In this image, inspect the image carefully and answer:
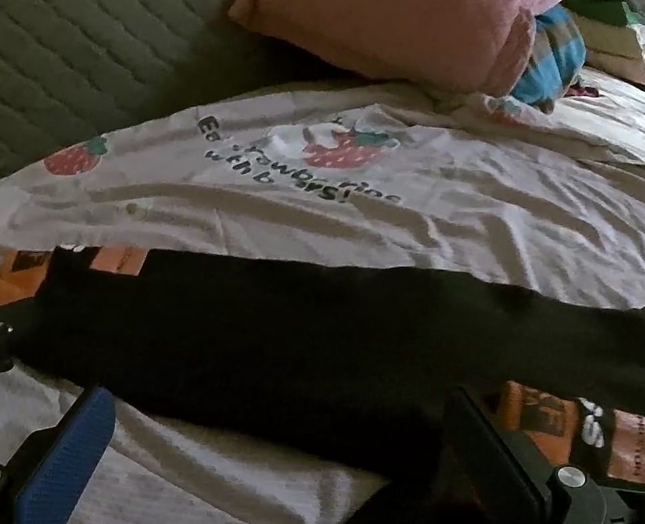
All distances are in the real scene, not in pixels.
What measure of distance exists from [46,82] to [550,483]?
0.60m

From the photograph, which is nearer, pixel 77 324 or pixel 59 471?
pixel 59 471

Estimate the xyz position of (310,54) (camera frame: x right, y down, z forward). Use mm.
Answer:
(-14, -366, 653)

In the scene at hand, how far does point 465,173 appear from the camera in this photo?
404 millimetres

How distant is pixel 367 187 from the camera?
14.97 inches

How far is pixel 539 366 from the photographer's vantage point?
0.22 m

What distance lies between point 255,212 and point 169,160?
14.3cm

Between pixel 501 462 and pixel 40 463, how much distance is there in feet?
0.34

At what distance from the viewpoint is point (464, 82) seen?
0.51 metres

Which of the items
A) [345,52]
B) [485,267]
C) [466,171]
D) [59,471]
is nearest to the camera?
[59,471]

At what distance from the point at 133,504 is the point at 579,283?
34.7 centimetres

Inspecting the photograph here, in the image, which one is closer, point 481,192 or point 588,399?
point 588,399

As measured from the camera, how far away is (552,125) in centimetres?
47.4

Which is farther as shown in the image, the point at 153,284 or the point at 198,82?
the point at 198,82

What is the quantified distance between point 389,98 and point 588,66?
1.29 metres

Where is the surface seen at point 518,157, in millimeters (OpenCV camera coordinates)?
(243, -127, 448)

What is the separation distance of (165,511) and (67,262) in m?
0.20

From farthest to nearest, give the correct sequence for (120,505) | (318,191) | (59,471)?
(318,191)
(120,505)
(59,471)

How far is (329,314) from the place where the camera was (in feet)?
0.81

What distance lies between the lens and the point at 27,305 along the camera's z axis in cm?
17.1

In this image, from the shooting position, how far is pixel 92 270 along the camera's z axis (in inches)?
10.34

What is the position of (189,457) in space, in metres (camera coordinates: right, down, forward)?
(-0.060, 0.092, 0.168)

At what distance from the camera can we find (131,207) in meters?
0.34
